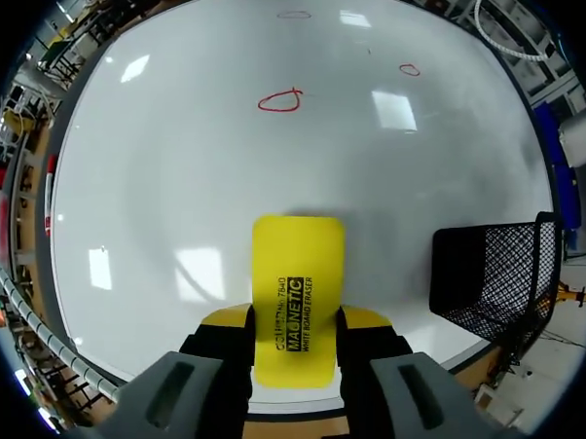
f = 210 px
Input: Please verify whether the lens is less than 50mm from the eraser. Write 1 for yes and 0 for no.
Output: 0
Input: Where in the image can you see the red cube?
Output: Red cube not found.
